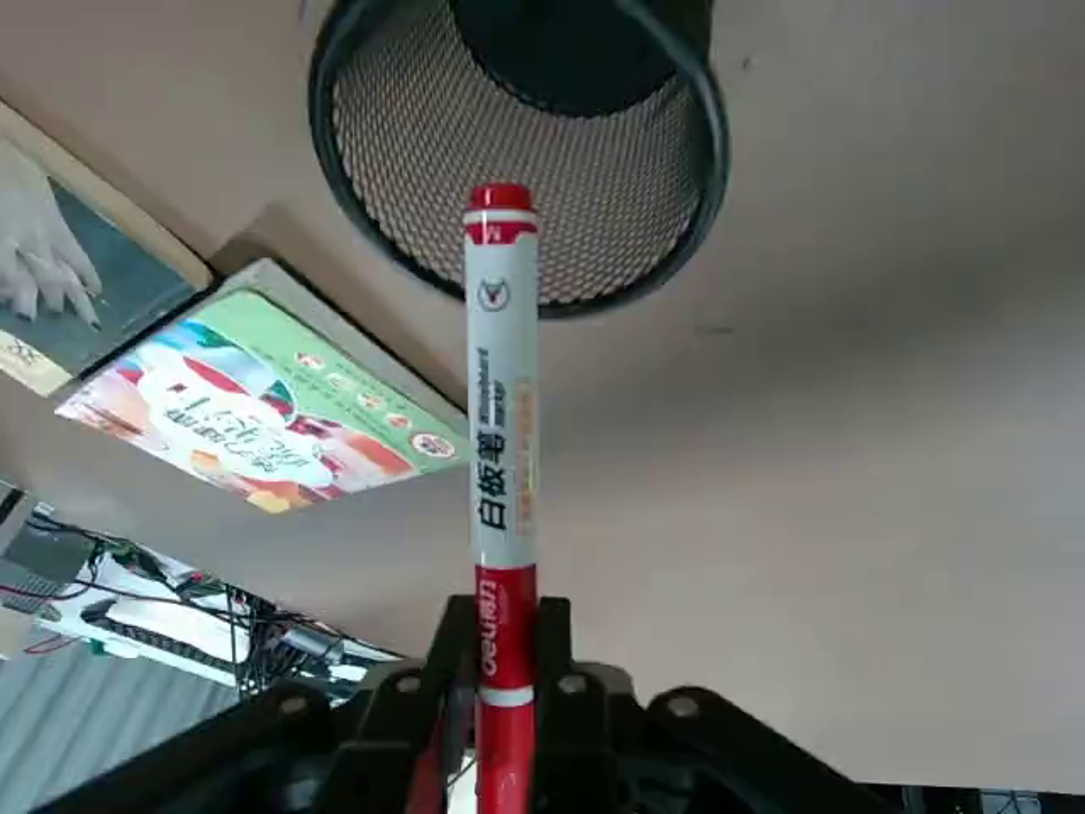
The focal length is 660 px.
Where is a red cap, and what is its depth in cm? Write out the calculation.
Position in the image: (492, 195)
Edge pixels: (472, 196), (529, 197)
Apparent span = √((529 − 472)² + (197 − 196)²) = 57 px
True span ≈ 1.0 cm
Distance from the camera = focal length × true span ÷ apparent span = 660 × 1.0 ÷ 57 = 11.6 cm
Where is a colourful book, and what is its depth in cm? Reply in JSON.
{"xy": [243, 394], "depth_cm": 39.4}
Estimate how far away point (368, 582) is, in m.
0.672
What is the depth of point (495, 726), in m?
0.139
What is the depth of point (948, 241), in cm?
24.3
